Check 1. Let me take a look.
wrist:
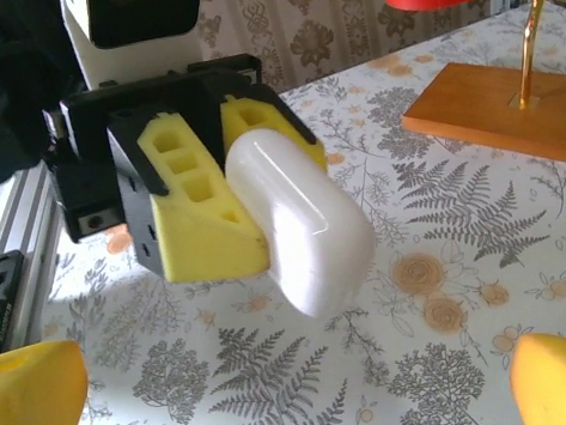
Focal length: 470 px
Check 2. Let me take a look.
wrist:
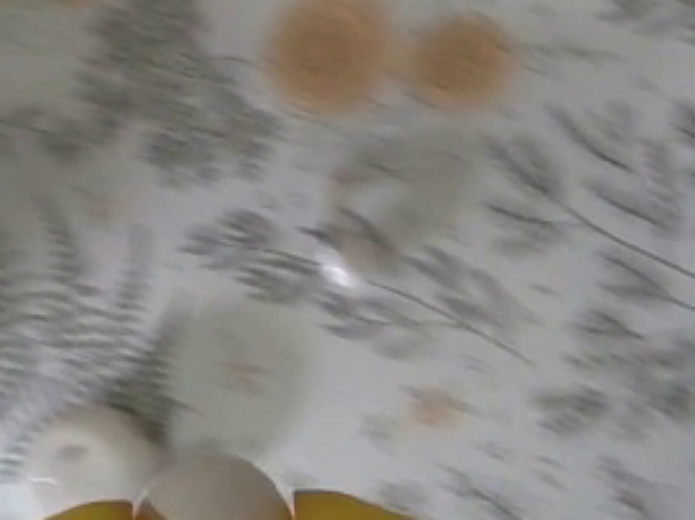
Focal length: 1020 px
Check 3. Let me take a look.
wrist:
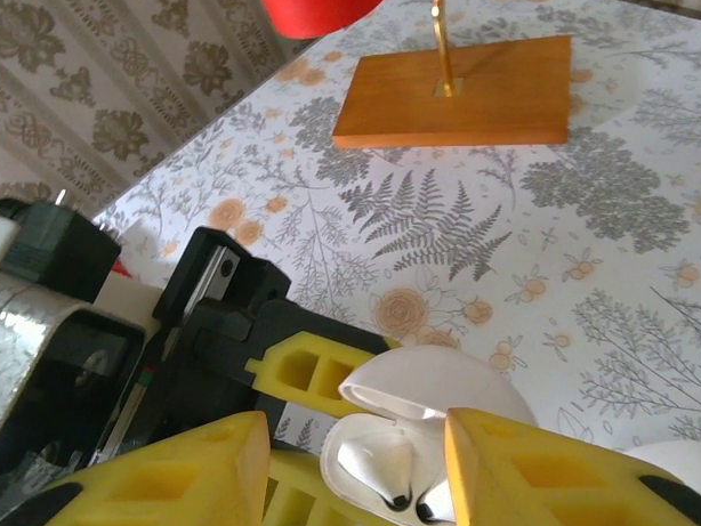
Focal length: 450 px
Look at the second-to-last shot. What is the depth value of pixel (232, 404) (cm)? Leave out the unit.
31.5

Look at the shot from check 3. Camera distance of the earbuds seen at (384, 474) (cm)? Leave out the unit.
10.4

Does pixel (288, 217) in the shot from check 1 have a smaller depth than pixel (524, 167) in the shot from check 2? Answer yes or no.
Yes.

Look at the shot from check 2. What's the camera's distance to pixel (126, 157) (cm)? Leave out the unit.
33.7

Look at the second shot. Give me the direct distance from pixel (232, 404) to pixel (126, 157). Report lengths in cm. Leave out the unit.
9.0

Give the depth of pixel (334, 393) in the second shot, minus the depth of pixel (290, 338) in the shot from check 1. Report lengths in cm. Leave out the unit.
-5.5

